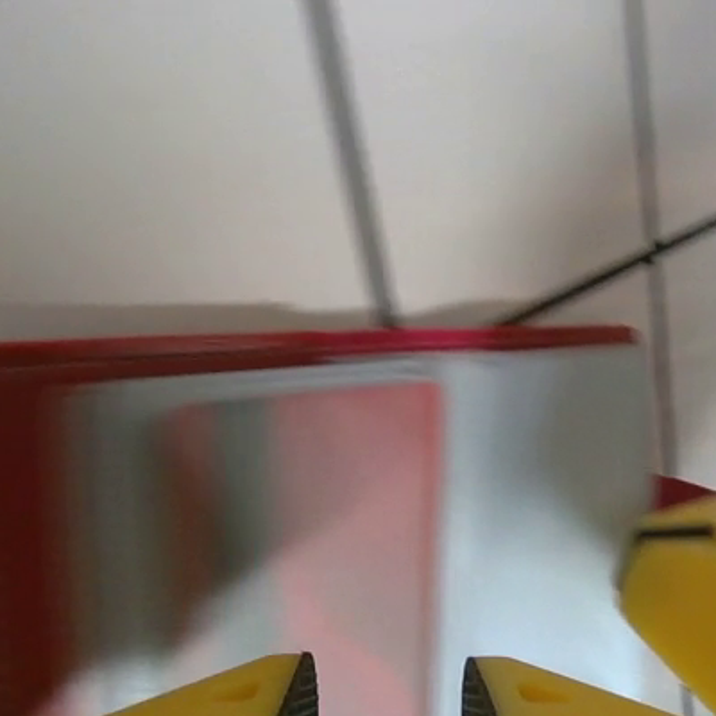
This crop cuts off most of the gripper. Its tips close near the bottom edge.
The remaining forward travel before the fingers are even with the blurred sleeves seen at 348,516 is 3.3 cm.
